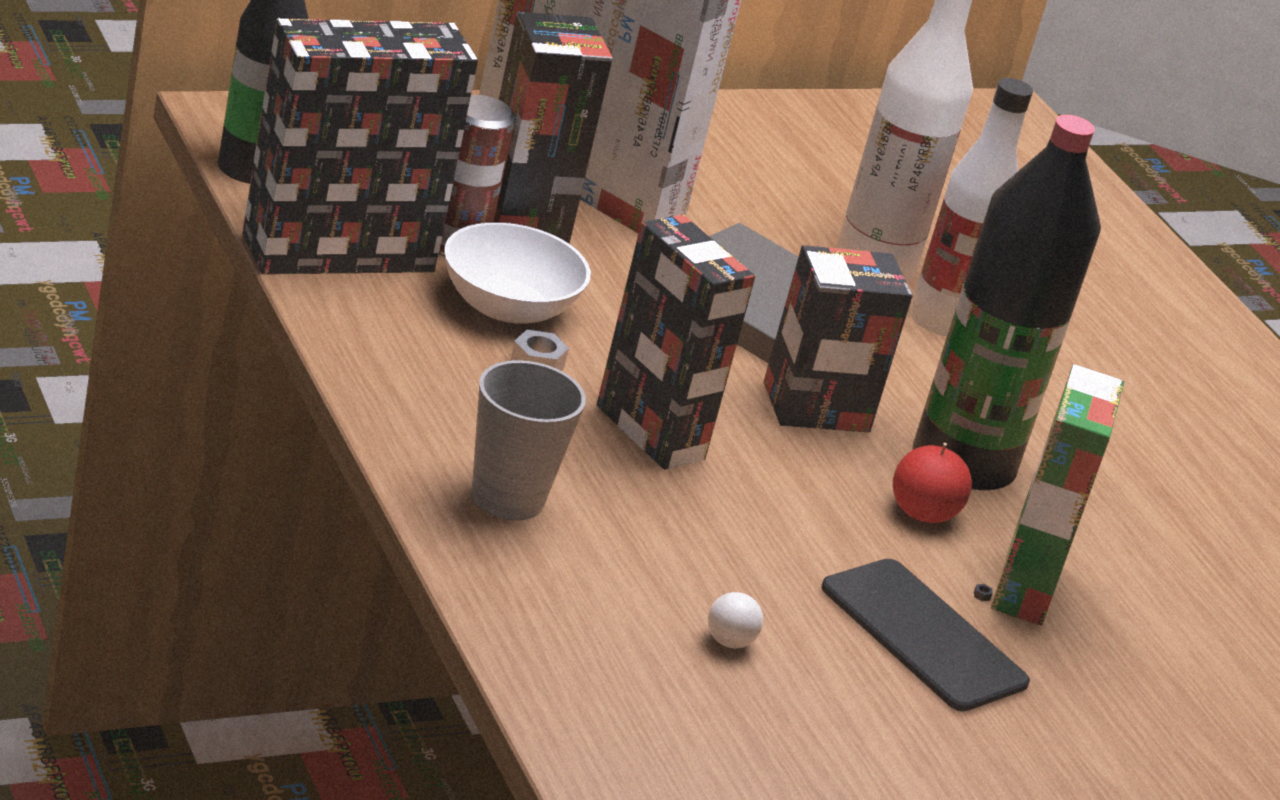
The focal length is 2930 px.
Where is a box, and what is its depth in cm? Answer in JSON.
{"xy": [837, 338], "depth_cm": 232.5}
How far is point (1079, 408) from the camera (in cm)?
213.9
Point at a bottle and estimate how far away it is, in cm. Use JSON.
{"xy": [969, 207], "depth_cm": 247.9}
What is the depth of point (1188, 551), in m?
2.339
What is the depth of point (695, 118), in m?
2.531
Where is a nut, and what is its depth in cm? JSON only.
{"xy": [540, 349], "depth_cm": 236.9}
